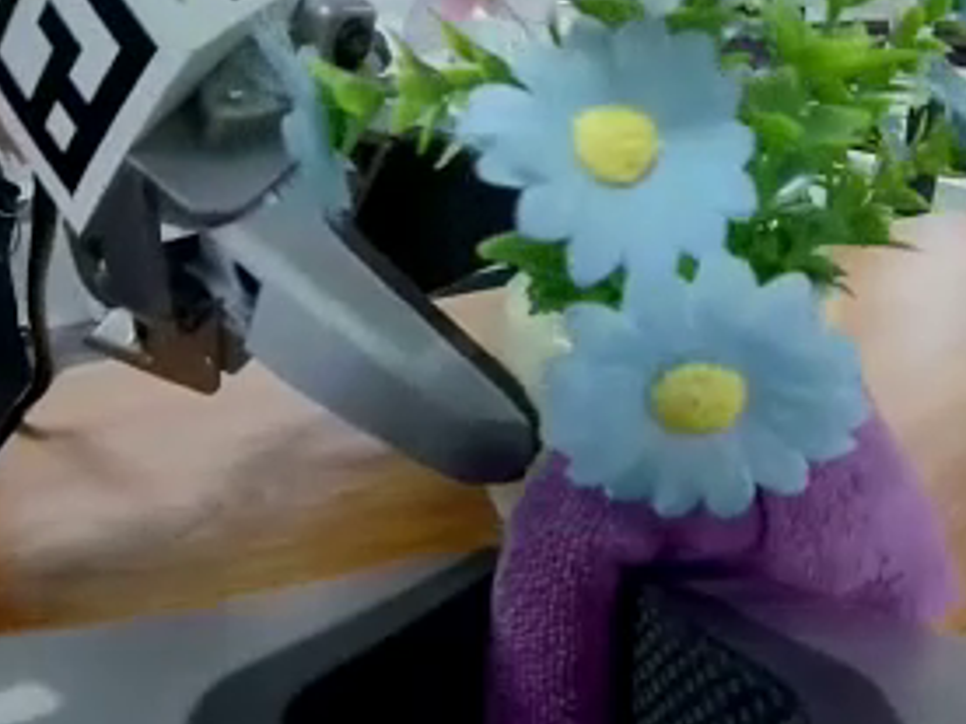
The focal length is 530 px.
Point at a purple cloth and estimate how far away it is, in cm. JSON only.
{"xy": [596, 718], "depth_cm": 8.3}
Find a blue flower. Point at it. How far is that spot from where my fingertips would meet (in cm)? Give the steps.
Where the fingertips would meet: at (525, 540), depth ≈ 10.7 cm
Blue flower: at (698, 393), depth ≈ 9.3 cm
Ahead = object depth - fingertip depth = 9.3 - 10.7 = -1.4 cm
Right of the fingertips ≈ 3.2 cm
Down from the fingertips ≈ -3.5 cm
Distance = √(ahead² + right² + down²) = √((-1.4)² + 3.2² + (-3.5)²) = 4.9 cm
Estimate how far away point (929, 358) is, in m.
0.238
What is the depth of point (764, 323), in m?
0.090
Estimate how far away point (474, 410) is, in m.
0.115
